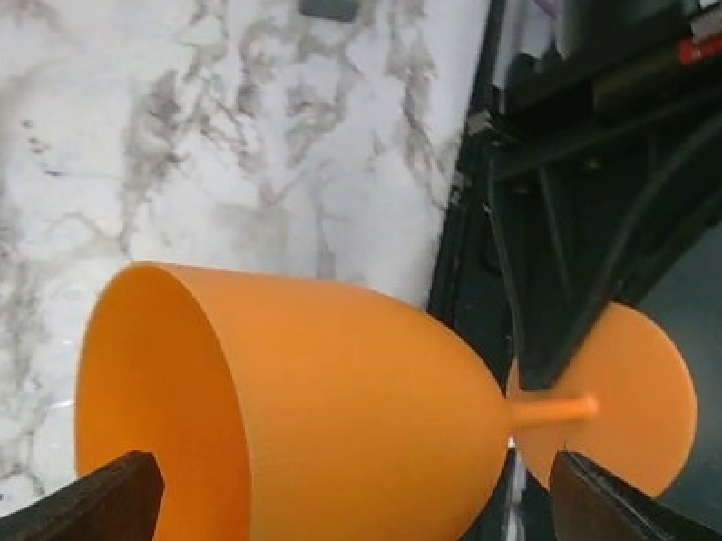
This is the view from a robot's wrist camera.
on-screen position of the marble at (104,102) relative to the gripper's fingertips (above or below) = Above.
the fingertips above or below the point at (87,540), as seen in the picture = Above.
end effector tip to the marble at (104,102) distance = 399 millimetres.
